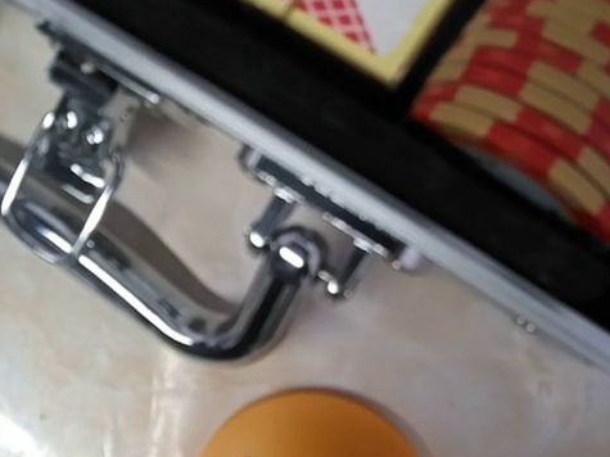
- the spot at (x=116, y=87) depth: 10.6 centimeters.
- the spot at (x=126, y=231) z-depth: 13.3 centimeters.
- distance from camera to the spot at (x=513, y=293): 9.6 centimeters.
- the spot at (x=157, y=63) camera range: 10.3 centimeters.
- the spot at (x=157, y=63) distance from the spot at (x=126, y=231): 4.3 centimeters.
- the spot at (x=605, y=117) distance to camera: 8.6 centimeters.
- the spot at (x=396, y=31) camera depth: 10.8 centimeters.
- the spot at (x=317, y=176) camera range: 10.0 centimeters.
